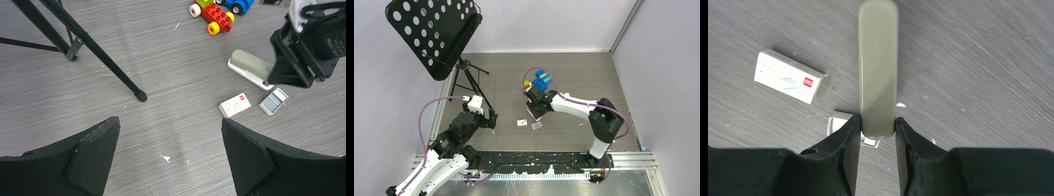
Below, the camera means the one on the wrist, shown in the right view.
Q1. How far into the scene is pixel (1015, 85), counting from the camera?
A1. The camera is 17.6 cm from pixel (1015, 85).

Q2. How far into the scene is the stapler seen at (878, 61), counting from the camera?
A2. The camera is 12.5 cm from the stapler seen at (878, 61).

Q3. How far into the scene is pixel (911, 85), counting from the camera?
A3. The camera is 17.9 cm from pixel (911, 85).

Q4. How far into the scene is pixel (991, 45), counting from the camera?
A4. The camera is 16.0 cm from pixel (991, 45).

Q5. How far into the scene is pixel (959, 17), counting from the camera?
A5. The camera is 15.0 cm from pixel (959, 17).

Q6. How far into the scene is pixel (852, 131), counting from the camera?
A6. The camera is 10.6 cm from pixel (852, 131).

